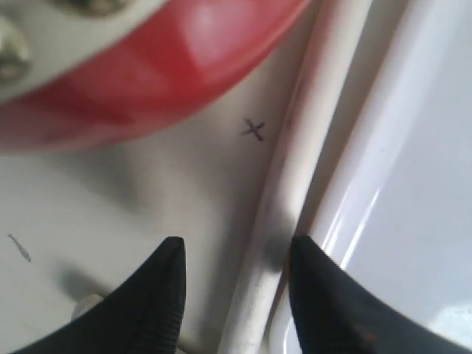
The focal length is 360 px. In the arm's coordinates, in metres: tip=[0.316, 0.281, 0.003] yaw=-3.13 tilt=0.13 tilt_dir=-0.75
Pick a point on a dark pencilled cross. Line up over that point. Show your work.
Dark pencilled cross: pixel (253, 129)
Spot straight below the gripper: (243, 236)
Offset right in the picture: about 0.002 m
Offset up in the picture: about 0.041 m
Picture right, in the arm's axes = (cos(yaw), sin(yaw)) = (cos(-3.13), sin(-3.13)) = (-1.000, -0.012)
Picture up, in the arm's axes = (-sin(yaw), cos(yaw)) = (0.012, -1.000)
Move = offset right * picture right + offset up * picture up = 0.002 * (-1.000, -0.012) + 0.041 * (0.012, -1.000) = (-0.002, -0.041) m
Target = tip + move = (0.316, 0.281) + (-0.002, -0.041) = (0.314, 0.240) m
Length of the move = sqrt((-0.002)^2 + (-0.041)^2) = 0.041 m
Already lined up (within 0.02 m)? 0.041 >= 0.02, so no
